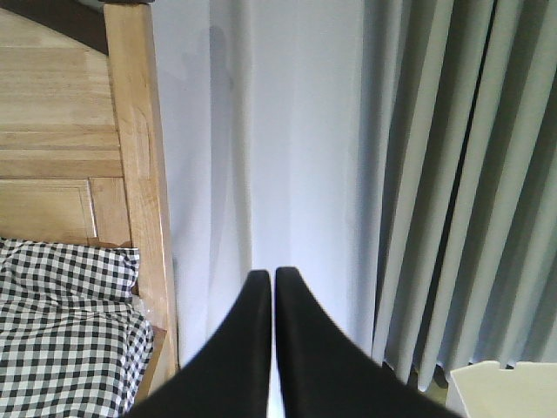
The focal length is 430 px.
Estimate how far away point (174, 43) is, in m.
0.835
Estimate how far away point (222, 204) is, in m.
0.934
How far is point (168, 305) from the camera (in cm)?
89.6
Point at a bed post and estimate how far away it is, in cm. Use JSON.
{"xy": [128, 21], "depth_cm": 68.2}
